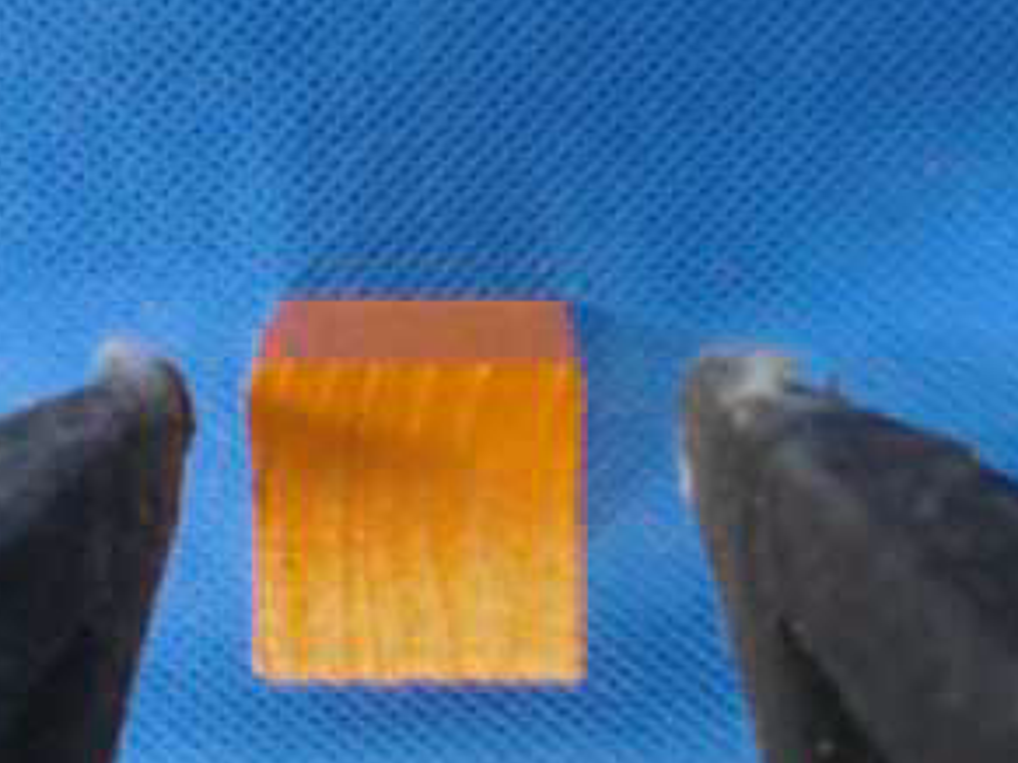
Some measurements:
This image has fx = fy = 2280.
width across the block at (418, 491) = 24 mm.
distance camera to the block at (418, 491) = 166 mm.
